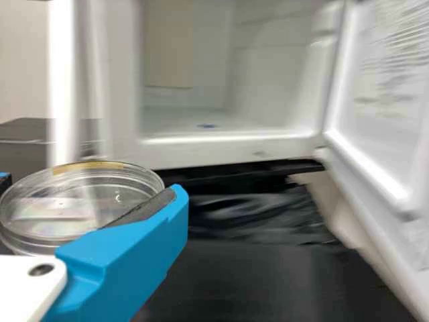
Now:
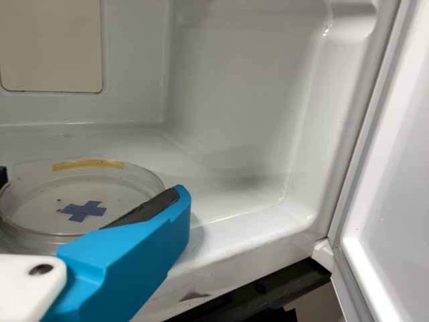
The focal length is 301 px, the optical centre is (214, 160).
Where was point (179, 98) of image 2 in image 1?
[236, 88]
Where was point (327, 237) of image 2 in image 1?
[319, 140]
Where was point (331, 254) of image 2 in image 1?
[320, 146]
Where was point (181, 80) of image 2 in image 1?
[238, 78]
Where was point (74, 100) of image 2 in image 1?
[176, 91]
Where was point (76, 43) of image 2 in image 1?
[181, 59]
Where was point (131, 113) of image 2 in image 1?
[206, 99]
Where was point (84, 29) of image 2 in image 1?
[185, 51]
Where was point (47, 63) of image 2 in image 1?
[165, 69]
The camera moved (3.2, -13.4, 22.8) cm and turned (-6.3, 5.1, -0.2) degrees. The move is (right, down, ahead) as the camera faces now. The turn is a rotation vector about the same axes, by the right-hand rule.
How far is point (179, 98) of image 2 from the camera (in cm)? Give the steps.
Same point in image 1: (236, 88)
Lens distortion: small
With the camera's turn undone = (236, 88) rotated by (6.3, -5.1, 0.2) degrees = (210, 52)
Shift in y = 52 − 98 = -46 px
Pixels from centre = 52 − 160 = -108 px
Depth = (focal length × move down − pixels from centre × move ahead) / shift = (301 × (-13.4) − (-108) × 22.8) / (-46) = (-4033.4 − (-2462.4)) / (-46) = -1571 / (-46) = 34.2 cm
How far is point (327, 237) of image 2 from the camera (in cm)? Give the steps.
Same point in image 1: (319, 140)
Lens distortion: small
With the camera's turn undone = (319, 140) rotated by (6.3, -5.1, 0.2) degrees = (291, 108)
Shift in y = 108 − 237 = -129 px
Pixels from centre = 108 − 160 = -52 px
Depth = (focal length × move down − pixels from centre × move ahead) / shift = (301 × (-13.4) − (-52) × 22.8) / (-129) = (-4033.4 − (-1185.6)) / (-129) = -2847.8 / (-129) = 22.1 cm
